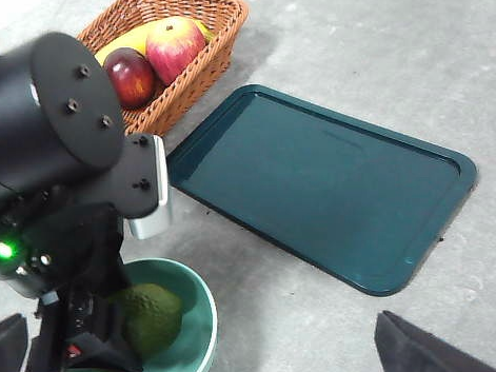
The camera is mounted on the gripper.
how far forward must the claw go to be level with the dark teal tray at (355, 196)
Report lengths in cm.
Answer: 30.0 centimeters
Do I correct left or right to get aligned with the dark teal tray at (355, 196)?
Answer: right
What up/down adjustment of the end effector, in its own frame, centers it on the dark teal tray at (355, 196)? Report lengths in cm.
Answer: down by 6.9 centimeters
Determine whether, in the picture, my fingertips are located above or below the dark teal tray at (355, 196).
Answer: below
